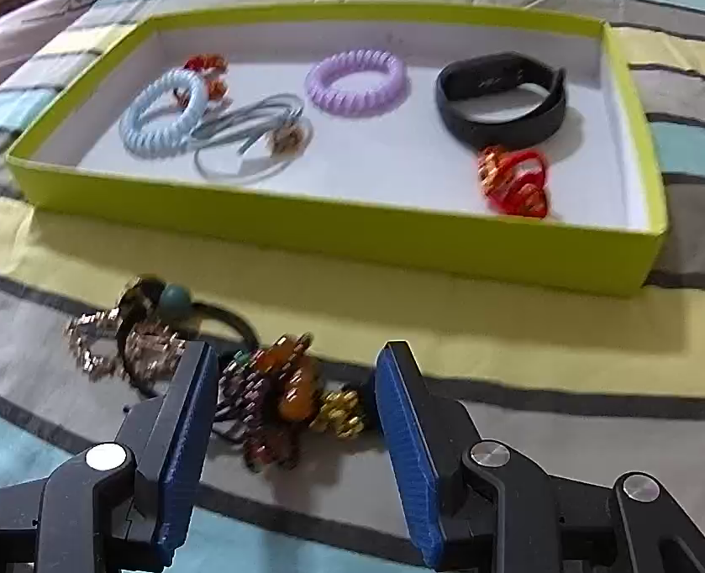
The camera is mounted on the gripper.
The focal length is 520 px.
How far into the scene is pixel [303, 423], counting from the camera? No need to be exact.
15 cm

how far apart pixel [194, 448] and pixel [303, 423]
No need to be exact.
6 cm

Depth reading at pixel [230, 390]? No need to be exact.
15 cm

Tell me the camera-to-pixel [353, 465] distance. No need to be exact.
15 cm

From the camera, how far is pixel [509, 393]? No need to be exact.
15 cm

